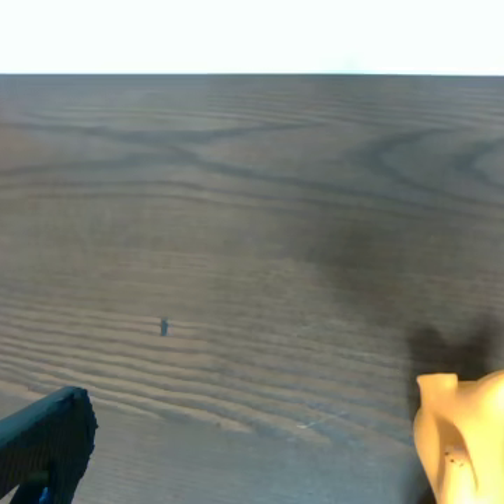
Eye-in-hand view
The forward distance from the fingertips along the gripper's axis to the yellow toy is 10.6 centimeters.
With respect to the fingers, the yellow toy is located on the right.
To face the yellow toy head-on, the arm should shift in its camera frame down.
